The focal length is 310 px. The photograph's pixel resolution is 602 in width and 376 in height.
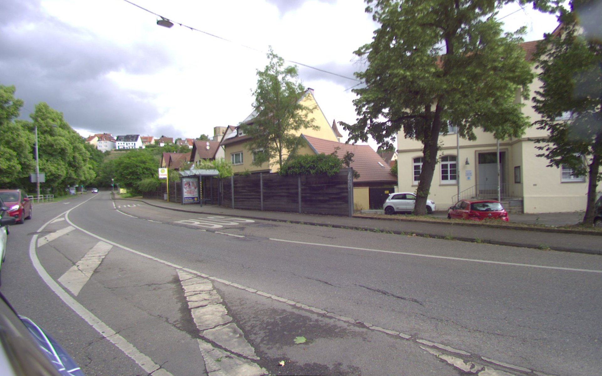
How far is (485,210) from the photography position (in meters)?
13.4

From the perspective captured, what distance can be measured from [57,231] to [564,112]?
17.6 m

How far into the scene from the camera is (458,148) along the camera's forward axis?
20871 mm

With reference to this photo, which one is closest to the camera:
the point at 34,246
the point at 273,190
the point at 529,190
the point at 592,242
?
the point at 592,242

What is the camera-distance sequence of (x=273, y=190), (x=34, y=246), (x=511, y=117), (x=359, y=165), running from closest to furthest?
(x=34, y=246)
(x=511, y=117)
(x=273, y=190)
(x=359, y=165)

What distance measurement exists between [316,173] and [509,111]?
821cm

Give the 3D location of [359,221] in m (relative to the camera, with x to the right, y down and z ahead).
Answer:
(2.43, 1.28, 11.99)

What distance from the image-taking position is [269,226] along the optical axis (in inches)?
490

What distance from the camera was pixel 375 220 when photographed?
11980mm

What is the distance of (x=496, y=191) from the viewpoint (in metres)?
23.1

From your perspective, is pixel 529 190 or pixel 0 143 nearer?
pixel 529 190

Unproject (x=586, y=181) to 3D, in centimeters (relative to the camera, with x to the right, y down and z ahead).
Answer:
(1716, -29, 1852)

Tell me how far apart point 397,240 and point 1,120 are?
151 ft

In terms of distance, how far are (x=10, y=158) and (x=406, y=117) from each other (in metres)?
40.9

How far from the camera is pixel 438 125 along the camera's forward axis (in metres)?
13.1

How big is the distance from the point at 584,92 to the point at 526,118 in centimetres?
517

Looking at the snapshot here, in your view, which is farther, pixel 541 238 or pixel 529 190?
pixel 529 190

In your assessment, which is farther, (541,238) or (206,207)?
(206,207)

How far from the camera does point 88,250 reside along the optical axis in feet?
26.6

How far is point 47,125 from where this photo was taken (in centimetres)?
4880

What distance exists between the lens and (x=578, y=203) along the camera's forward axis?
60.9 ft

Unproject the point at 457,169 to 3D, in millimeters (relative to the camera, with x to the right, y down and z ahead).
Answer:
(12121, -1232, 23455)

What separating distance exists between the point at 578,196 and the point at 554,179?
1508 millimetres
